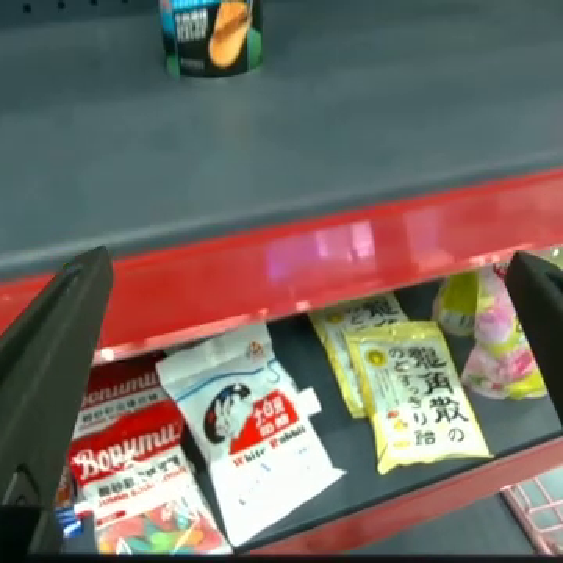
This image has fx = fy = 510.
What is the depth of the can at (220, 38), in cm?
31.5
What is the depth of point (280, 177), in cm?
23.9
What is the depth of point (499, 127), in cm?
27.1
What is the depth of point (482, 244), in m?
0.242
